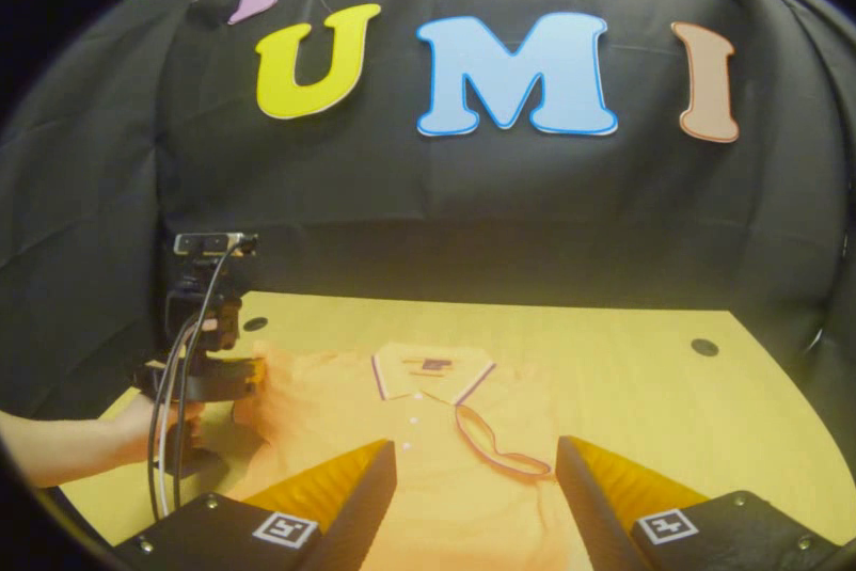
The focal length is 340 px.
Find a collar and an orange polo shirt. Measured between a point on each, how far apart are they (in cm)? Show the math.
Collar: pixel (443, 373), depth: about 44.4 cm
Orange polo shirt: pixel (471, 488), depth: about 28.3 cm
Difference across the image: about 10.3 cm
Depth difference = 44.4 - 28.3 = 16.1 cm
Distance = sqrt(difference across the image^2 + depth difference^2) = sqrt(10.3^2 + 16.1^2) = 19.1 cm
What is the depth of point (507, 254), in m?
0.62
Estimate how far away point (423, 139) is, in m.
0.54
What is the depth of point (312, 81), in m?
0.48
